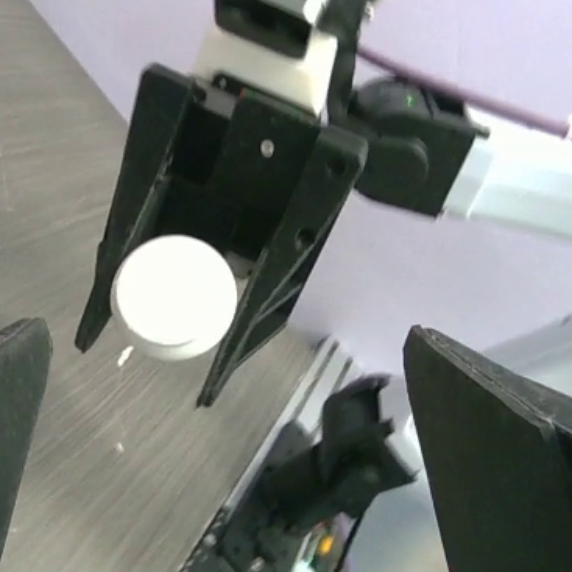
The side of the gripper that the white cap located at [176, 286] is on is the left.
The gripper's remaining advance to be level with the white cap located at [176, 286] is 5.2 cm.
